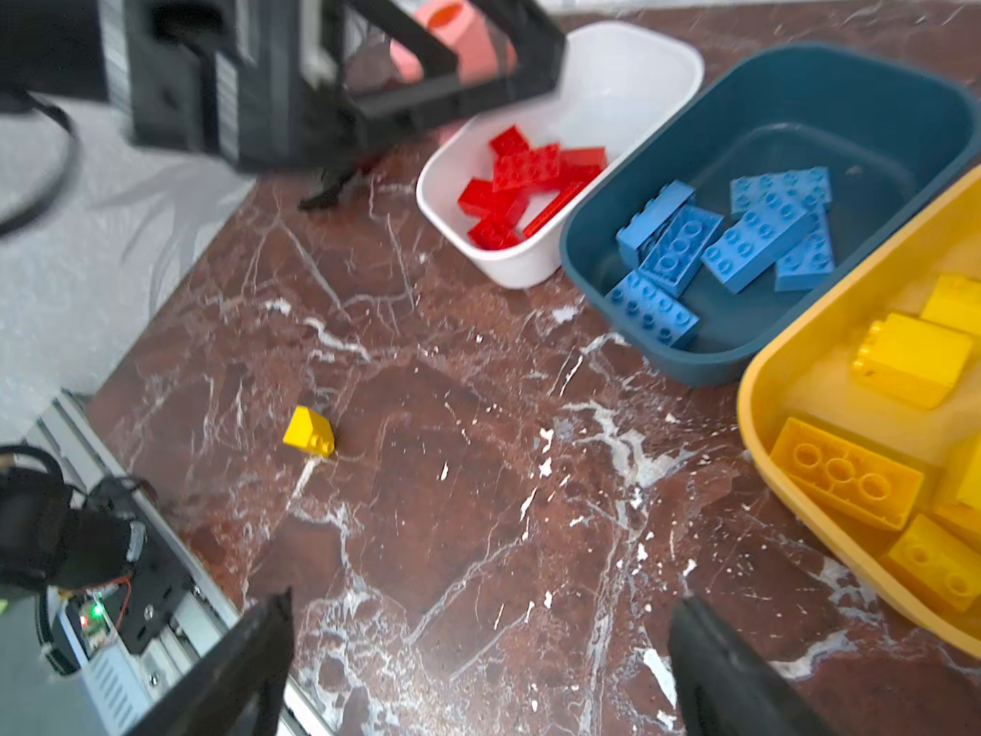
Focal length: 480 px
Splitting the photo into two halves along a vertical line through the gripper, is the blue lego at [657, 316] found in the right or left part?
(A) left
(B) right
-> B
To hold on to the part of the teal container at [808, 105] with a single half-width crop, which side should I cut away, right or left?
(A) left
(B) right
-> A
Relative to the gripper in the camera image, which side does the blue lego at [657, 316] leave unoccupied, right or left?
(A) left
(B) right
-> A
